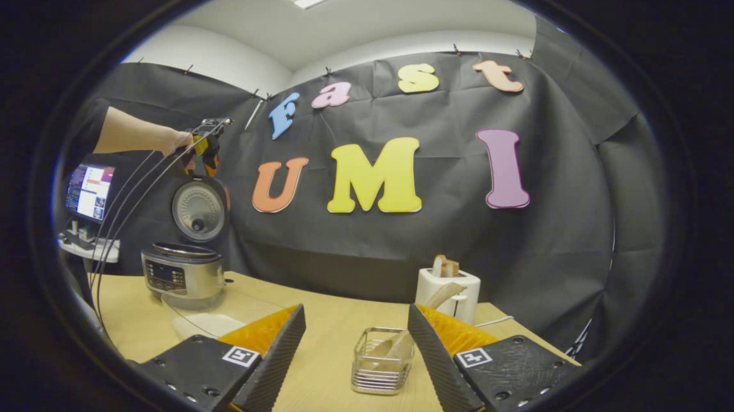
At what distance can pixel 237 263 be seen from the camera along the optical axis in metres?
0.94

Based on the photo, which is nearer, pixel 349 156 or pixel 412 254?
pixel 412 254

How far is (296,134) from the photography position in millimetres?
1032

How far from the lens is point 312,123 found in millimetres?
1006

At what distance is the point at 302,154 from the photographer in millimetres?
965

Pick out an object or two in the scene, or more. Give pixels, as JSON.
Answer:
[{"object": "wire holder", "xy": [382, 361]}, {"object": "wooden spoon", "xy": [400, 340]}]

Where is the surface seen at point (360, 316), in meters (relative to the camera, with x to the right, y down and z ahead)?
(-0.014, 0.354, 0.521)

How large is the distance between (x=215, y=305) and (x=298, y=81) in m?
2.19

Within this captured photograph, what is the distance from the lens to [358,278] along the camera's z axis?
0.71m

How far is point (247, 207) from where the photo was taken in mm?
1008

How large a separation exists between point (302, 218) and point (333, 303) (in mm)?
415

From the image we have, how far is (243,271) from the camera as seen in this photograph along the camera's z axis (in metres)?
0.92

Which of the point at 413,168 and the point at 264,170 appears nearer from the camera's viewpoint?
the point at 413,168

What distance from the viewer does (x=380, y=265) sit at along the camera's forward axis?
68.7 cm

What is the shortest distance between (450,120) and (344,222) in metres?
0.61

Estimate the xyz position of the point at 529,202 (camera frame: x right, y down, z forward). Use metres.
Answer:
(0.534, -0.033, 0.545)

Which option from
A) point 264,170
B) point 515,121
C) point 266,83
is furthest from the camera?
point 266,83

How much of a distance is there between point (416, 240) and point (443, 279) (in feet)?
0.84
